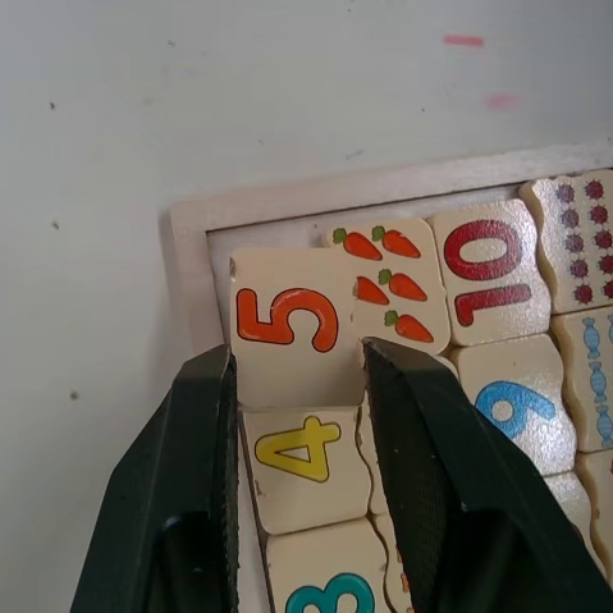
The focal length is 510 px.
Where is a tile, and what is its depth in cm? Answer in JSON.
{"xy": [590, 261], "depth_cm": 13.0}
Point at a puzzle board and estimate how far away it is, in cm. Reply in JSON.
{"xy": [292, 215], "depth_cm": 12.7}
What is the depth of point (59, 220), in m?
0.12
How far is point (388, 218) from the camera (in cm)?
13.0
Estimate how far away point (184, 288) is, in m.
0.12
